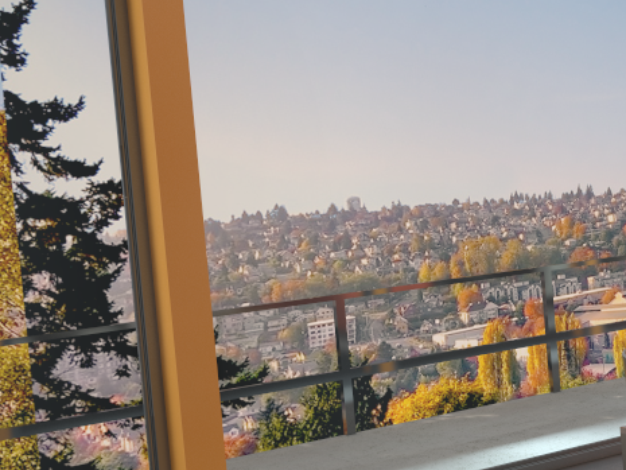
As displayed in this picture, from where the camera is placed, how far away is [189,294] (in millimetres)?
4863

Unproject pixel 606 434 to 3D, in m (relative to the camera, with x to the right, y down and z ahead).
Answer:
(1.54, 1.04, 6.18)

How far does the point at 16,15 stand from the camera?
475cm

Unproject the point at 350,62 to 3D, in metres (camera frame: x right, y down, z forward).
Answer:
(0.17, -0.79, 5.48)

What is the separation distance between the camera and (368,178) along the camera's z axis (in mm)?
5511

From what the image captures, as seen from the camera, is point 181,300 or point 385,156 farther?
point 385,156

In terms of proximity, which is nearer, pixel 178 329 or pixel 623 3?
pixel 178 329

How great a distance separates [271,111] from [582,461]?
8.01 ft

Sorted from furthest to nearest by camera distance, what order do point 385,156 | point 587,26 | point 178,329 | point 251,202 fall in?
point 587,26 → point 385,156 → point 251,202 → point 178,329

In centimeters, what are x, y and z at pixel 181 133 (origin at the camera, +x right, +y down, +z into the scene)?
(-53, -41, 486)

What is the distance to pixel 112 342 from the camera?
4.91 meters

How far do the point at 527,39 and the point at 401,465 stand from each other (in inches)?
86.7

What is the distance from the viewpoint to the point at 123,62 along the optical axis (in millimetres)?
4921

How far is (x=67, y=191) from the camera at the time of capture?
15.9ft

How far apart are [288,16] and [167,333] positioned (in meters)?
1.52

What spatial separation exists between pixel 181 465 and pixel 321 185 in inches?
54.8

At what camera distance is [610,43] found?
6.25 meters

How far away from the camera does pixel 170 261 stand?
4828 millimetres

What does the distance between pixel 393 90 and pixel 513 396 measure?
163 cm

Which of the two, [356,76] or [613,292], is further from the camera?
[613,292]

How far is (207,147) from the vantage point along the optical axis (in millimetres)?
5127

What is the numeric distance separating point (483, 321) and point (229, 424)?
1424mm

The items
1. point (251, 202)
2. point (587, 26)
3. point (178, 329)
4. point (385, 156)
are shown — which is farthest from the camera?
point (587, 26)
